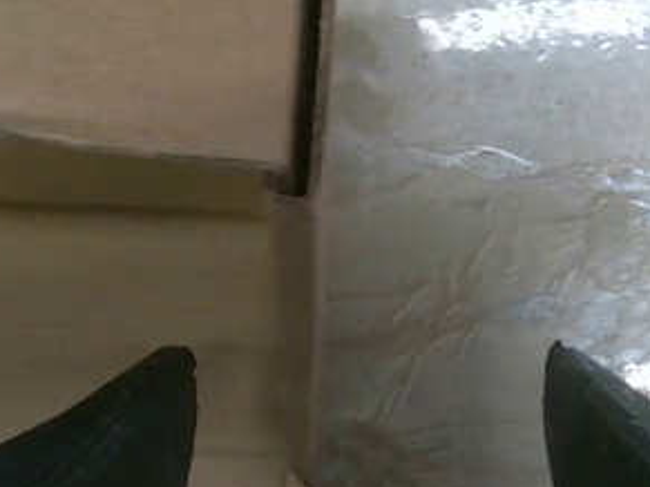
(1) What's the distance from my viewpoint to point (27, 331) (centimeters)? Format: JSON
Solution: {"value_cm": 18.9}
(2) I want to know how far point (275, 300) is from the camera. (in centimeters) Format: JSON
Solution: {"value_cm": 18.8}
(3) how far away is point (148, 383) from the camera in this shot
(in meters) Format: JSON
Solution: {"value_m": 0.126}
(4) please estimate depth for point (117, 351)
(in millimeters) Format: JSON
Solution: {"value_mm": 189}
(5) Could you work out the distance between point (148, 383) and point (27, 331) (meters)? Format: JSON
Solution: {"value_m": 0.073}
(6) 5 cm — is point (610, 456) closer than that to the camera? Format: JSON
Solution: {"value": false}
